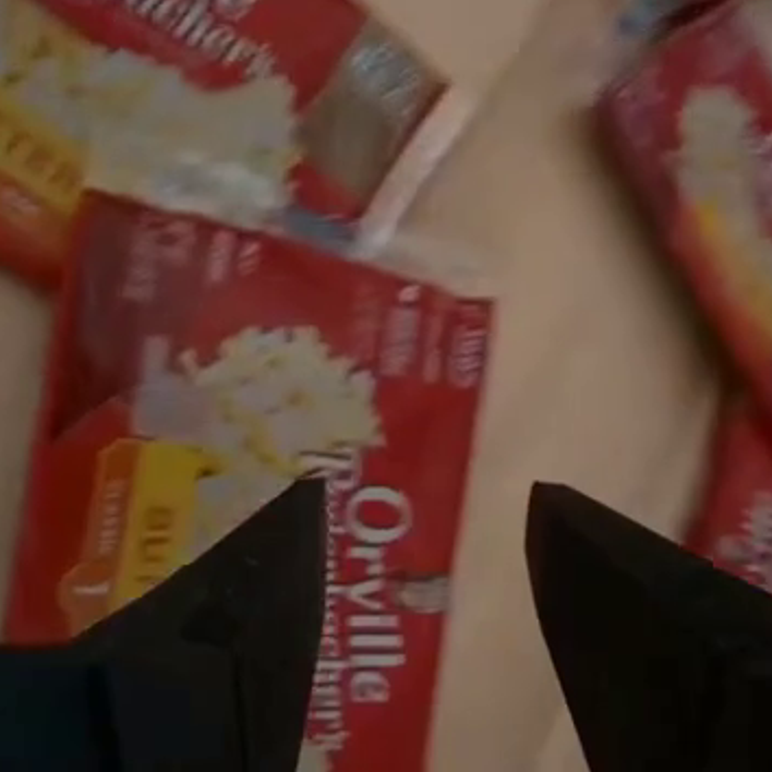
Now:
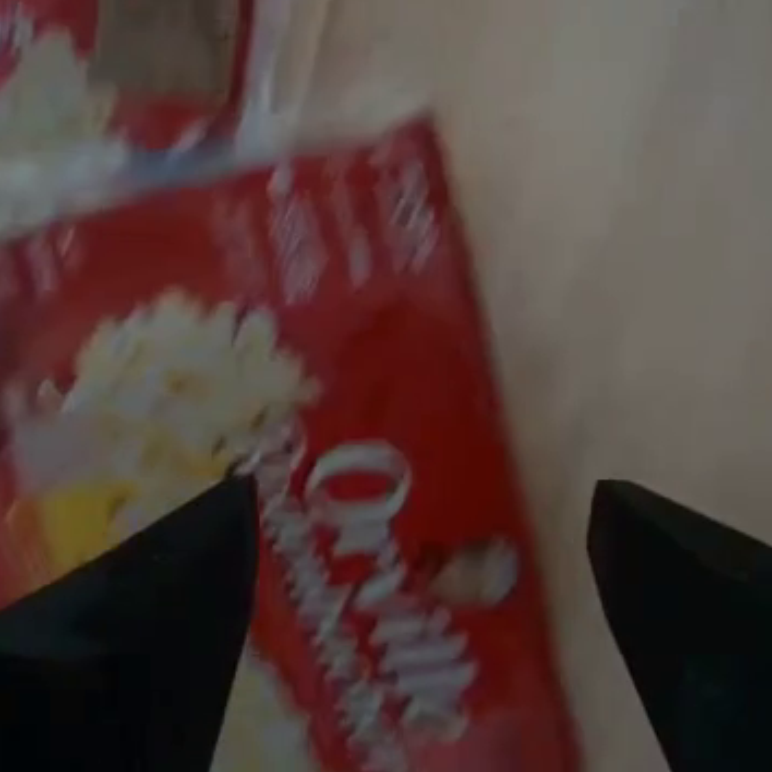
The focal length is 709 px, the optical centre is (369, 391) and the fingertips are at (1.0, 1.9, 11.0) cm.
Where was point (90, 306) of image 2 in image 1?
[244, 307]
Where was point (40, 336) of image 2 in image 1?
[196, 311]
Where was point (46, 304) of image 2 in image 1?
[211, 288]
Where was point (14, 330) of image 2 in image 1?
[174, 294]
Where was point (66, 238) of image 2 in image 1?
[249, 247]
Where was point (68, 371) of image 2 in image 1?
[212, 351]
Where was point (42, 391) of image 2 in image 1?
[184, 356]
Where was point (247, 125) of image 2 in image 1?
[363, 231]
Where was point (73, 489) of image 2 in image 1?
[173, 447]
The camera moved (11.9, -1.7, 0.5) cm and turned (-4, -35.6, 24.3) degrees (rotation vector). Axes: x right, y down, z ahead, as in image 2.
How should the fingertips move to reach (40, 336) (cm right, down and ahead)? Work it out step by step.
Same point in image 1: (196, 311)
Lens distortion: small
Without the rotation = (196, 311) rotated by (4, 35.6, -24.3) degrees = (609, 241)
Disparity in x = 609 - 40 = 569 px
Pixels from centre = 609 - 369 = 240 px
Depth = (focal length * move right - pixels from centre * move ahead) / disparity = (709 * 11.9 - 240 * 0.5) / 569 = (8437.1 - 120) / 569 = 8317.1 / 569 = 14.6 cm
Right of the camera = (x - centre x) * depth / focal length = (40 - 369) * 14.6 / 709 = -6.8 cm
Down from the camera = (y - centre y) * depth / focal length = (336 - 391) * 14.6 / 709 = -1.1 cm
Offset = (right, down, depth) - fingertips = (-6.8, -1.1, 14.6) - (1.0, 1.9, 11.0) = (-7.8, -3.0, 3.6) cm
Is that point where the fingertips would close? no
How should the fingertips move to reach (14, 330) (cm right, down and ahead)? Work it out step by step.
Same point in image 1: (174, 294)
Lens distortion: small
Without the rotation = (174, 294) rotated by (4, 35.6, -24.3) degrees = (581, 237)
Disparity in x = 581 - 14 = 567 px
Pixels from centre = 581 - 369 = 212 px
Depth = (focal length * move right - pixels from centre * move ahead) / disparity = (709 * 11.9 - 212 * 0.5) / 567 = (8437.1 - 106) / 567 = 8331.1 / 567 = 14.7 cm
Right of the camera = (x - centre x) * depth / focal length = (14 - 369) * 14.7 / 709 = -7.4 cm
Down from the camera = (y - centre y) * depth / focal length = (330 - 391) * 14.7 / 709 = -1.3 cm
Offset = (right, down, depth) - fingertips = (-7.4, -1.3, 14.7) - (1.0, 1.9, 11.0) = (-8.4, -3.2, 3.7) cm
Is that point where the fingertips would close? no
